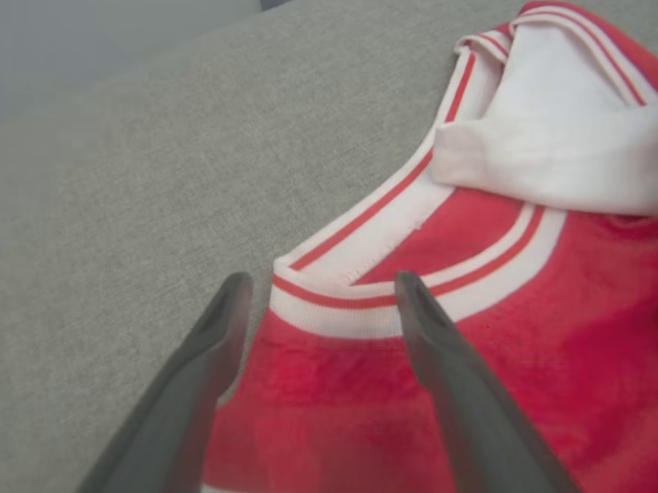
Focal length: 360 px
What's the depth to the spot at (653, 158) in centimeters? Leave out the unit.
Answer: 11.2
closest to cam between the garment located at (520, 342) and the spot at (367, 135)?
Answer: garment located at (520, 342)
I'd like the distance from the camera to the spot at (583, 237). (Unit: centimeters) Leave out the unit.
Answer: 12.4
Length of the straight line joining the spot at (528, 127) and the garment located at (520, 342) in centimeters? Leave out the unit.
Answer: 7.2
